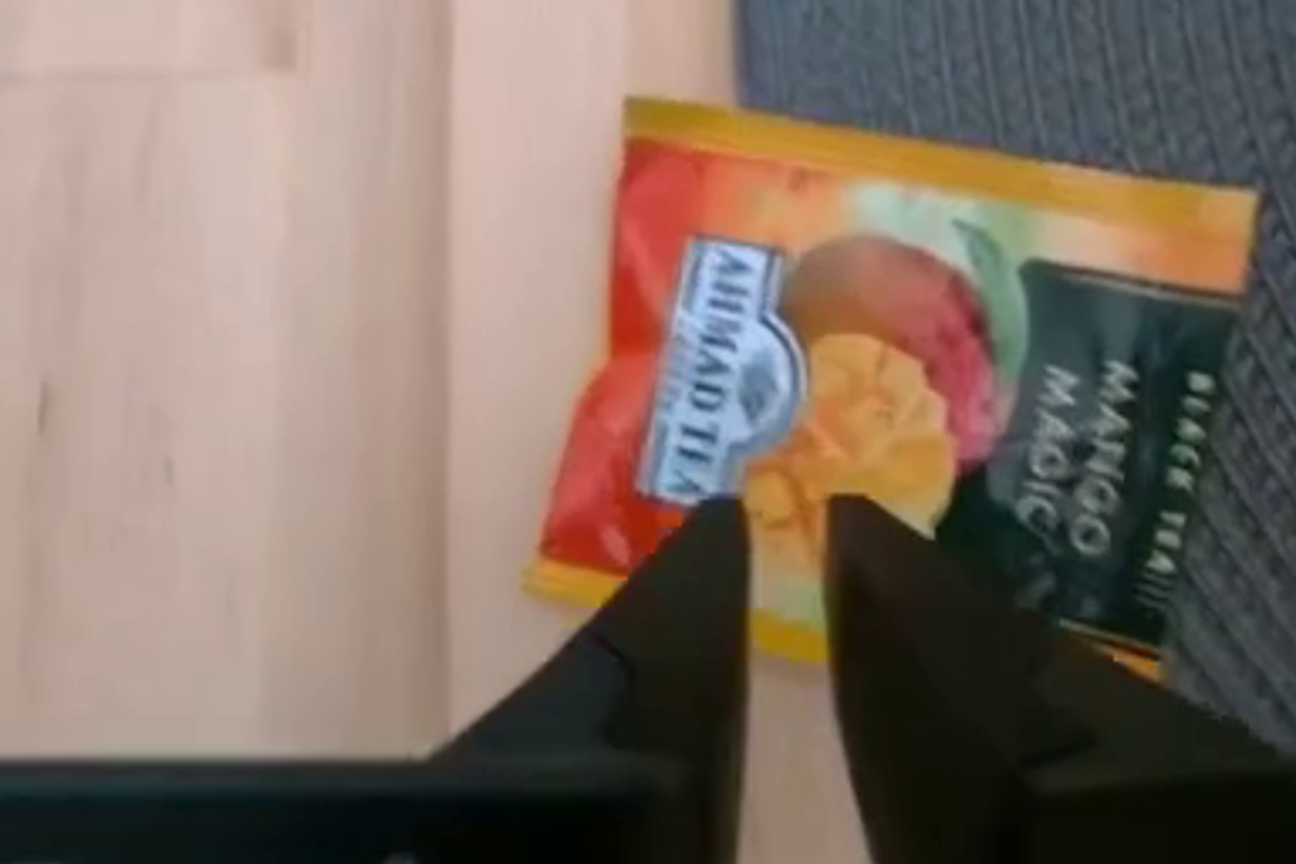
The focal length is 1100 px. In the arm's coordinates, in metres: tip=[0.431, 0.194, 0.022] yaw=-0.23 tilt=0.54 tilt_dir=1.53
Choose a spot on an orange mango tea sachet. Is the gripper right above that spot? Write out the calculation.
Orange mango tea sachet: pixel (902, 386)
Going straight down, the gripper lands at: (797, 552)
Offset right in the image ≈ 0.013 m
Offset up in the image ≈ 0.019 m
Image right, in the arm's axes = (cos(yaw), sin(yaw)) = (cos(-0.23), sin(-0.23)) = (0.974, -0.228)
Image up, in the arm's axes = (-sin(yaw), cos(yaw)) = (0.228, 0.974)
Move = offset right × image right + offset up × image up = 0.013 × (0.974, -0.228) + 0.019 × (0.228, 0.974) = (0.017, 0.016) m
New position = tip + move = (0.431, 0.194) + (0.017, 0.016) = (0.448, 0.210) m
Length of the move = √(0.017² + 0.016²) = 0.023 m
Lined up (within 0.02 m)? 0.023 ≥ 0.02, so no
